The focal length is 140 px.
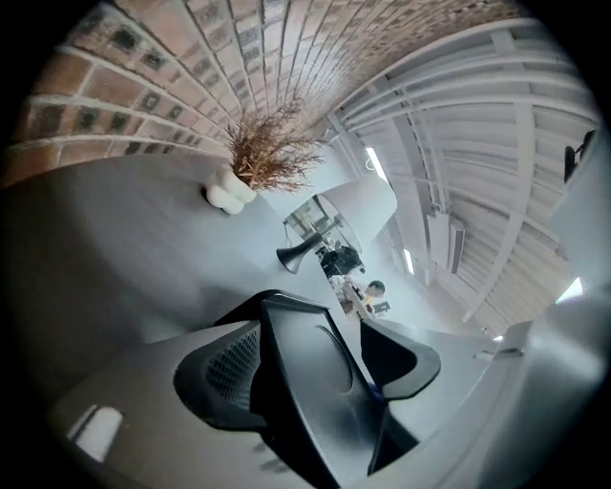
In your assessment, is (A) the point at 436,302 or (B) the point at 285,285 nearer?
(B) the point at 285,285

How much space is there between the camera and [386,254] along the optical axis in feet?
13.70

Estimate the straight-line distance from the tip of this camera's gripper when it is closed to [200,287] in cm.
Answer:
13.6

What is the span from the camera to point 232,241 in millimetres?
258

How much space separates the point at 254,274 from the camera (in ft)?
0.83

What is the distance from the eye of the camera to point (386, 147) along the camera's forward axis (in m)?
2.18

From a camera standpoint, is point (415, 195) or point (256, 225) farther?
point (415, 195)

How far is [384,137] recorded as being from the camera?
2.02 meters

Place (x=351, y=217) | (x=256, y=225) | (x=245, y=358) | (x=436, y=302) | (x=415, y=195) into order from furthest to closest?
(x=436, y=302), (x=415, y=195), (x=256, y=225), (x=351, y=217), (x=245, y=358)

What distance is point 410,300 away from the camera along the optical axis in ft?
11.09

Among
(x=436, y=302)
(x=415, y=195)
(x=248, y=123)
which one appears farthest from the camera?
(x=436, y=302)

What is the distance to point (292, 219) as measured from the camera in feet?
12.62

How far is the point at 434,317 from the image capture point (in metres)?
2.82

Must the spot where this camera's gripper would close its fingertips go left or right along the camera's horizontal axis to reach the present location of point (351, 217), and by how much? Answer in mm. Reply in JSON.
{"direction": "right", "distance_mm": 91}

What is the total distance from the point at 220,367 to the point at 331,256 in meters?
2.41

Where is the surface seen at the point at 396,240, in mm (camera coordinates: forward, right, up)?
(3785, 2529, 166)

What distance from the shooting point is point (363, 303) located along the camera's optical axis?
4.816ft

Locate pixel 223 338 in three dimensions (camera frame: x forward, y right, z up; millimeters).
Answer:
(70, -51, -55)

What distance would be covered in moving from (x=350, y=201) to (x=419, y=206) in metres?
2.82

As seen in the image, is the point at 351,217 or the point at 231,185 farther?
the point at 351,217

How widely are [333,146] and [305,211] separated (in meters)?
1.77

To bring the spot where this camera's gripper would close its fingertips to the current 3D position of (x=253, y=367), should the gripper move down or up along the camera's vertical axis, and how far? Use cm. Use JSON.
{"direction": "down", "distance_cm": 3.7}

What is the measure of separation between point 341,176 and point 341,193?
11.414 ft

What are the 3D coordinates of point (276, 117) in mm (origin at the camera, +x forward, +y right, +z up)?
(204, -58, 229)

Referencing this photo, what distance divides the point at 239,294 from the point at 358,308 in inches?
59.26

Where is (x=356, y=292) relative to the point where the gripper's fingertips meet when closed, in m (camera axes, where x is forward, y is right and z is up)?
(1.497, 0.552, -0.499)

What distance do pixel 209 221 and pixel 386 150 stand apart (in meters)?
3.13
